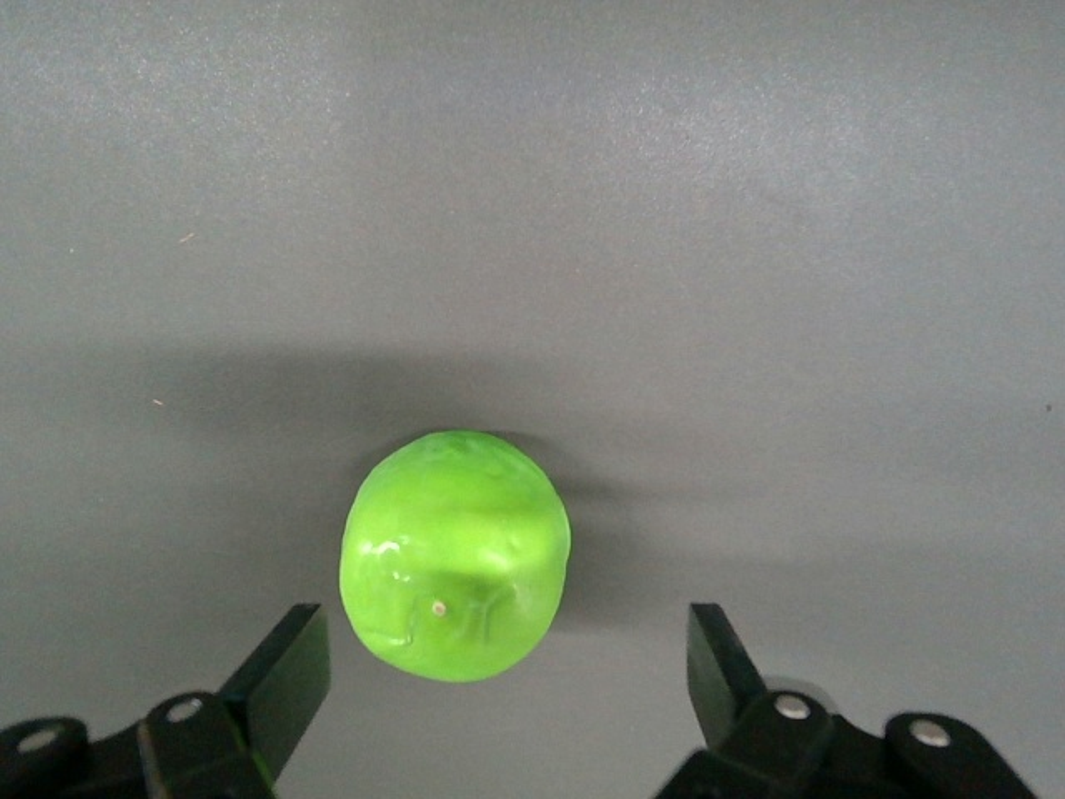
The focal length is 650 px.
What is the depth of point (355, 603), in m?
0.188
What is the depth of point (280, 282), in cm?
23.2
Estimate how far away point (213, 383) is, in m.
0.242
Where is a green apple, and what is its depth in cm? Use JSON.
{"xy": [456, 533], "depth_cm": 18.1}
